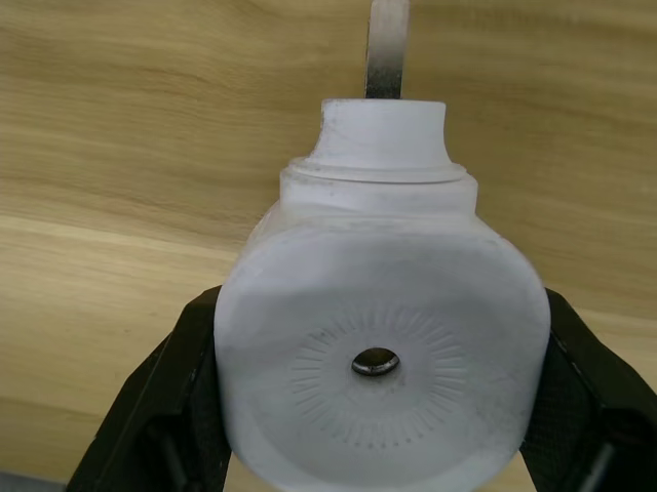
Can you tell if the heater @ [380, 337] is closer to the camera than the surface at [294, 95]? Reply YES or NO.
YES
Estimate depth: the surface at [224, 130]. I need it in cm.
12.0 cm
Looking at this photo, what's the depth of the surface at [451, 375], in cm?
6.9 cm
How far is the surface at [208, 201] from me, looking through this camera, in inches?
5.0 in
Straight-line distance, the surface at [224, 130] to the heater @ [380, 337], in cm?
8.3 cm
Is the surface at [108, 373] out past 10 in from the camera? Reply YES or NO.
NO
